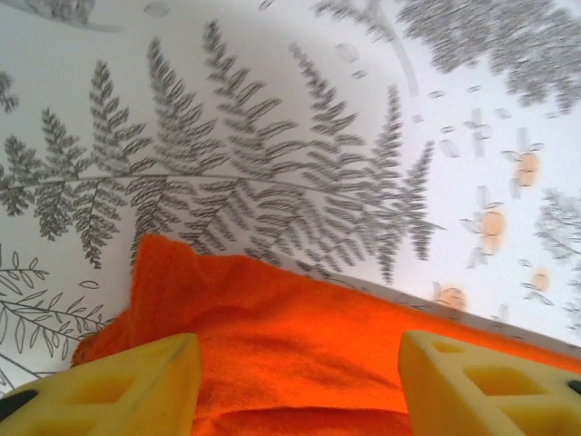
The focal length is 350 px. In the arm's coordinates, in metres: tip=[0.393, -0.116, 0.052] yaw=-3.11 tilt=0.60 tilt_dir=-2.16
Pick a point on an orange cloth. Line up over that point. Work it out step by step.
Orange cloth: pixel (300, 350)
Spot straight below the gripper: (270, 323)
Offset right in the picture ≈ 0.011 m
Offset up in the picture ≈ -0.010 m
Picture right, in the arm's axes = (cos(yaw), sin(yaw)) = (cos(-3.11), sin(-3.11)) = (-1.000, -0.032)
Picture up, in the arm's axes = (-sin(yaw), cos(yaw)) = (0.032, -1.000)
Move = offset right * picture right + offset up * picture up = 0.011 * (-1.000, -0.032) + (-0.010) * (0.032, -1.000) = (-0.011, 0.010) m
New position = tip + move = (0.393, -0.116) + (-0.011, 0.010) = (0.382, -0.106) m
Length of the move = sqrt((-0.011)^2 + 0.010^2) = 0.015 m
Lined up already (within 0.02 m)? 0.015 < 0.02, so yes
